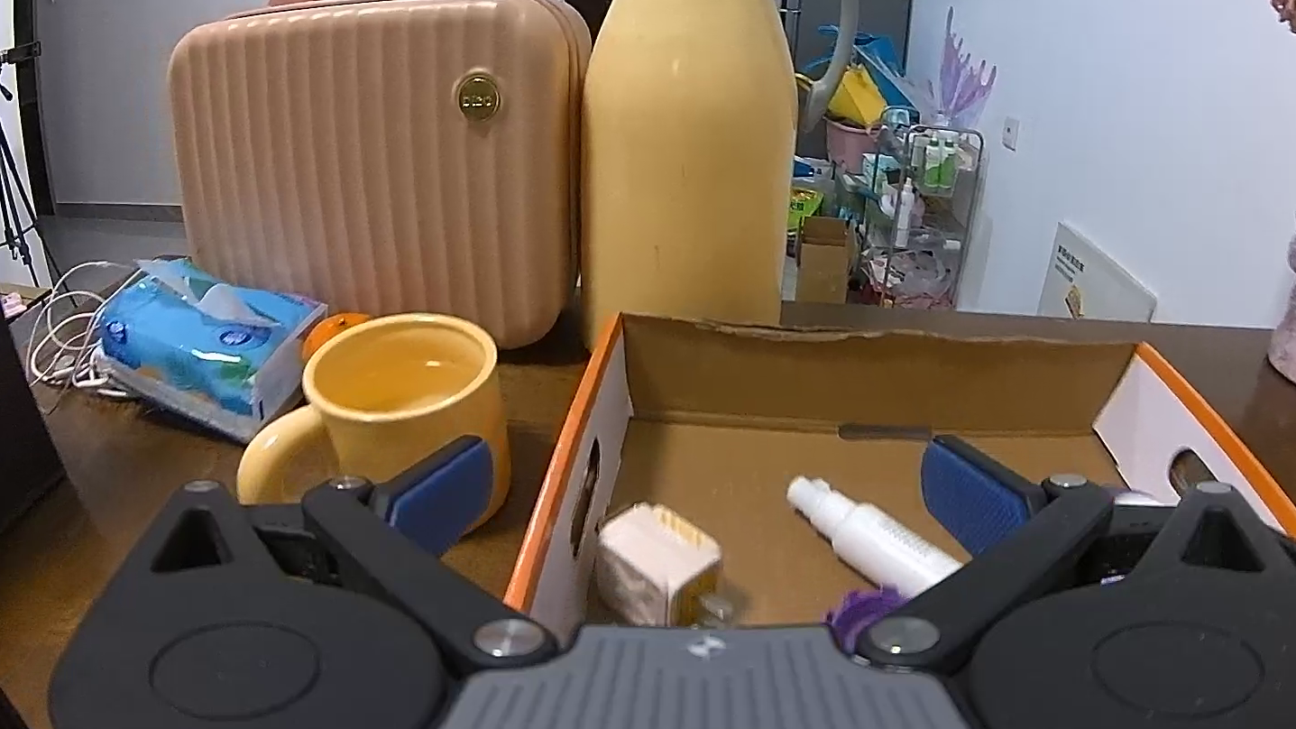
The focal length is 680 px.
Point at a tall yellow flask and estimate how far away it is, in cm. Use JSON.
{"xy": [689, 111], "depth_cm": 37.8}
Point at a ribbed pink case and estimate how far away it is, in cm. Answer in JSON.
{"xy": [338, 176], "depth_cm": 38.0}
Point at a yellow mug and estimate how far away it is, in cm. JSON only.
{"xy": [393, 388], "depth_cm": 32.7}
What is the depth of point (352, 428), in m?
0.250
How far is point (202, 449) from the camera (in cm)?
31.1
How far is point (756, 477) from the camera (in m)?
0.349
